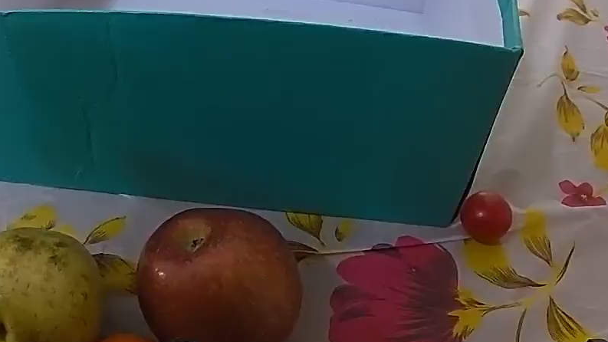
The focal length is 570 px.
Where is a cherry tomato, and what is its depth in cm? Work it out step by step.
Location: (483, 215)
Opposite edges: (463, 205), (510, 228)
Span in pixels = sqrt((510 - 463)^2 + (228 - 205)^2) = 52 px
Physical span: about 2.6 cm
Depth = focal length * physical span / span in pixels = 570 * 2.6 / 52 = 28.5 cm
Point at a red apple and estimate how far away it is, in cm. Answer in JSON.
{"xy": [218, 284], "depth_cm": 19.1}
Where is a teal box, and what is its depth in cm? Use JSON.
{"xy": [206, 28], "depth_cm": 19.1}
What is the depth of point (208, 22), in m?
0.189
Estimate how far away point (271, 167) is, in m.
0.250
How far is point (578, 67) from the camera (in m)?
0.409
